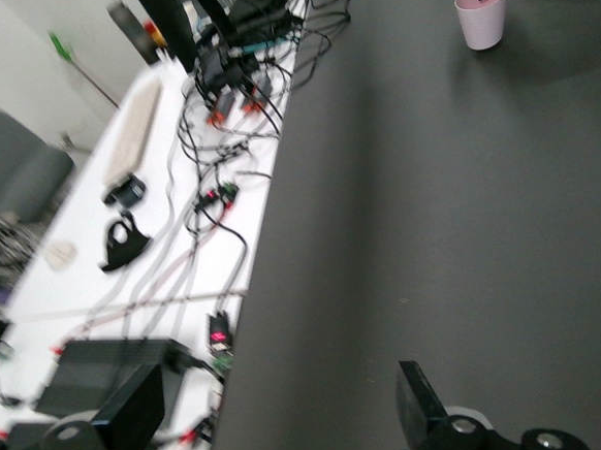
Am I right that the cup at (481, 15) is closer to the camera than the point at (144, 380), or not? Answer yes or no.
no
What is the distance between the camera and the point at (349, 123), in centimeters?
75.4 cm
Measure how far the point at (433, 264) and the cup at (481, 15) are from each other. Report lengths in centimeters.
44.2 cm
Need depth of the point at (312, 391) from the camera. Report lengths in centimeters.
48.6 cm
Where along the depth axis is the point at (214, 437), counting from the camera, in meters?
0.509 m
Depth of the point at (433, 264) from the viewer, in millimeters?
512 mm
